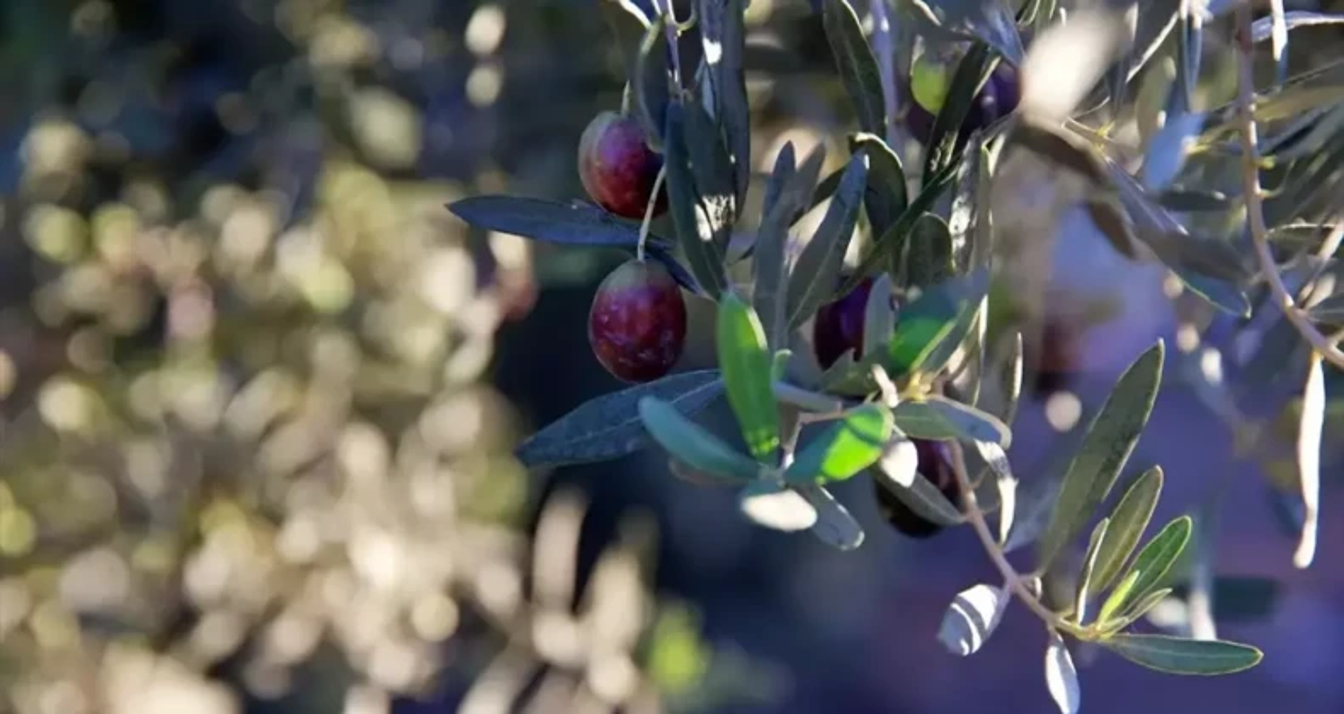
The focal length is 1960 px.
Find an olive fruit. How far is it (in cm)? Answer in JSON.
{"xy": [638, 322], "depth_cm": 34.1}
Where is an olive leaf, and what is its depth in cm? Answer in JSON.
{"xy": [1103, 451], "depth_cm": 34.1}
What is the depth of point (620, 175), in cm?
34.8
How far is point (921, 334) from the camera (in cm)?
29.2
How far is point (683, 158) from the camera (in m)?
0.310
